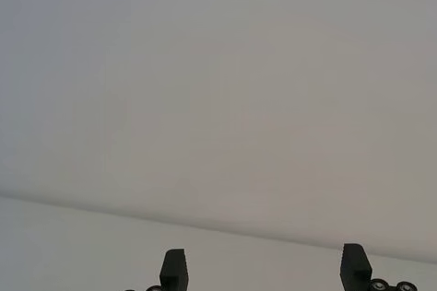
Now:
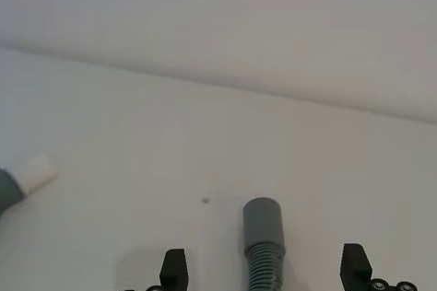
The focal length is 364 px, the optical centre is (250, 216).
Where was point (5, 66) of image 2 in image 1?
[38, 219]
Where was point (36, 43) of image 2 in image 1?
[66, 199]
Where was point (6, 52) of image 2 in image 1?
[42, 207]
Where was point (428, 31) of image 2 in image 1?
[382, 185]
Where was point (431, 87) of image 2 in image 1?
[396, 227]
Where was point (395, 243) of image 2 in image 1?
out of view
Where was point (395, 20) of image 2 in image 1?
[354, 177]
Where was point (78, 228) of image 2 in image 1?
out of view
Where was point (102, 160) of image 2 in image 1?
out of view
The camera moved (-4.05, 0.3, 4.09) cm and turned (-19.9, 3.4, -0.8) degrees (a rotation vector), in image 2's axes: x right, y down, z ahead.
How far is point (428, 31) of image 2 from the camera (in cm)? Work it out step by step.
Same point in image 1: (382, 185)
Lens distortion: small
With the camera's turn undone = (382, 185) rotated by (19.9, -3.4, 0.8) degrees = (370, 52)
Parallax in x = 370 - 428 = -58 px
Pixels from centre = 370 - 250 = 120 px
Depth = (focal length * move right - pixels from centre * move ahead) / parallax = (364 * (-4.05) - 120 * 4.09) / (-58) = (-1474.2 - 490.8) / (-58) = -1965 / (-58) = 33.9 cm
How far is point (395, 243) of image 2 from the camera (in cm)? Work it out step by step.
Same point in image 1: out of view, so can't triangulate
Depth by eye: about 28.4 cm
